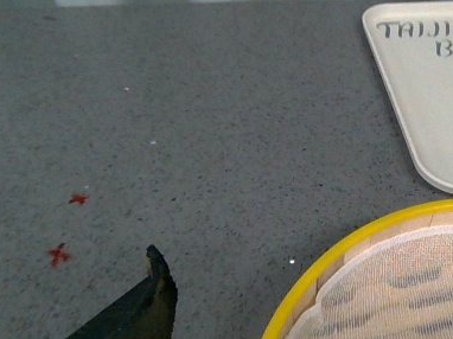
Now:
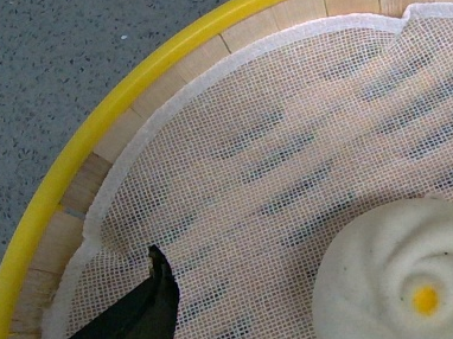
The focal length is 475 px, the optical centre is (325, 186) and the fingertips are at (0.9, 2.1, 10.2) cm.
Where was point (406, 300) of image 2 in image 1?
out of view
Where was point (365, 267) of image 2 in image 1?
out of view
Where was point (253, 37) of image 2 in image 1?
[445, 222]
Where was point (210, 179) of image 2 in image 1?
[387, 297]
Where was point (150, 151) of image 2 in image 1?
[362, 265]
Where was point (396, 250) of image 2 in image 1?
out of view
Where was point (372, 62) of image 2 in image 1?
out of view
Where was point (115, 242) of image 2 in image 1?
[322, 313]
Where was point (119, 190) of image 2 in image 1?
[338, 281]
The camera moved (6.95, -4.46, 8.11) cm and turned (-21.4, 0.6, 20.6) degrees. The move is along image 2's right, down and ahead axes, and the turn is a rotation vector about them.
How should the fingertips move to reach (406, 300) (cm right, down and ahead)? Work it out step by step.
Match in image 1: out of view, so can't triangulate
Estimated depth ≈ 10.1 cm
Right of the camera = (x − centre x) × depth / focal length = (406 − 325) × 10.1 / 475 = 1.7 cm
Down from the camera = (y − centre y) × depth / focal length = (300 − 186) × 10.1 / 475 = 2.4 cm
Offset = (right, down, depth) − fingertips = (1.7, 2.4, 10.1) − (0.9, 2.1, 10.2) = (0.8, 0.3, -0.1) cm
Would the fingertips close on that exact spot? yes
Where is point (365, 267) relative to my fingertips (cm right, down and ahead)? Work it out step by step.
Match in image 1: out of view, so can't triangulate
Estimated depth ≈ 10.9 cm
Right of the camera = (x − centre x) × depth / focal length = (365 − 325) × 10.9 / 475 = 0.9 cm
Down from the camera = (y − centre y) × depth / focal length = (267 − 186) × 10.9 / 475 = 1.9 cm
Offset = (right, down, depth) − fingertips = (0.9, 1.9, 10.9) − (0.9, 2.1, 10.2) = (0.0, -0.2, 0.7) cm
Would the fingertips close on that exact spot? maybe
